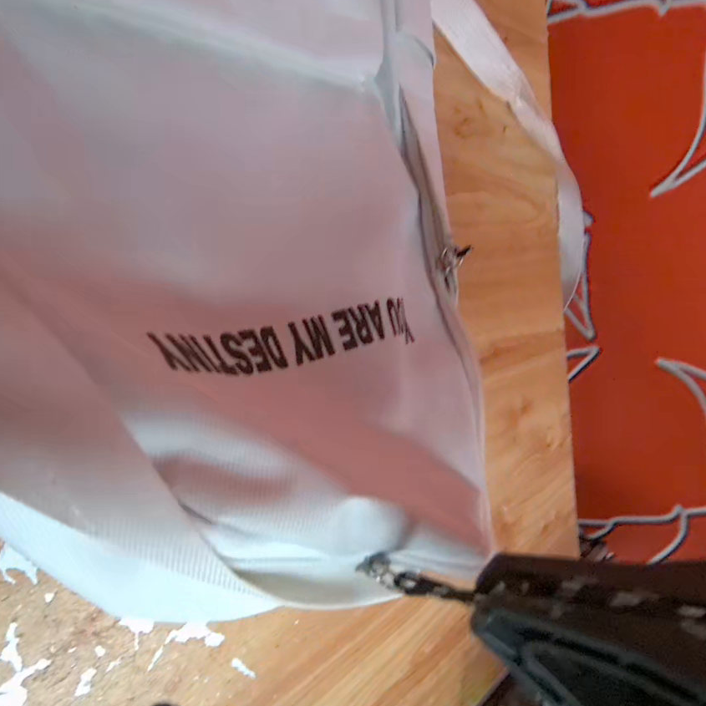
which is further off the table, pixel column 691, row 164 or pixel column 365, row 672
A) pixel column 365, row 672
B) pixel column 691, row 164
B) pixel column 691, row 164

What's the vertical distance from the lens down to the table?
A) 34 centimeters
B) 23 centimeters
B) 23 centimeters

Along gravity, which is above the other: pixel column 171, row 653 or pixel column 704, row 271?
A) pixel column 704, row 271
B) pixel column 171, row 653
A) pixel column 704, row 271

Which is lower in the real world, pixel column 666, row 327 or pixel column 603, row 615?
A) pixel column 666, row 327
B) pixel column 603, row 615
A) pixel column 666, row 327

